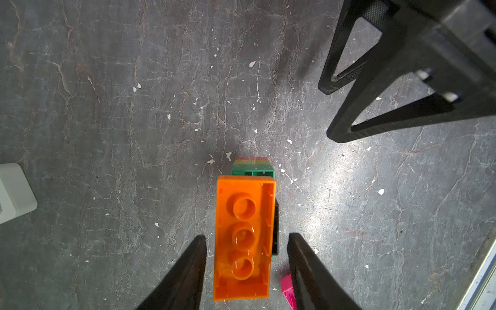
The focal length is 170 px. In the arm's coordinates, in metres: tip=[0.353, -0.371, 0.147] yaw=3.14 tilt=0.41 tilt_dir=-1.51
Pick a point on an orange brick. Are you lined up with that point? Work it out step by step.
Orange brick: pixel (242, 236)
Spot straight below the gripper: (247, 246)
Error right in the image ≈ -0.002 m
Error up in the image ≈ 0.008 m
Image right, in the arm's axes = (cos(yaw), sin(yaw)) = (cos(3.14), sin(3.14)) = (-1.000, 0.002)
Image up, in the arm's axes = (-sin(yaw), cos(yaw)) = (-0.002, -1.000)
Move = error right × image right + error up × image up = -0.002 × (-1.000, 0.002) + 0.008 × (-0.002, -1.000) = (0.002, -0.008) m
New position = tip + move = (0.353, -0.371) + (0.002, -0.008) = (0.355, -0.379) m
Distance to move = √(0.002² + (-0.008)²) = 0.008 m
Lined up (within 0.02 m)? 0.008 < 0.02, so yes
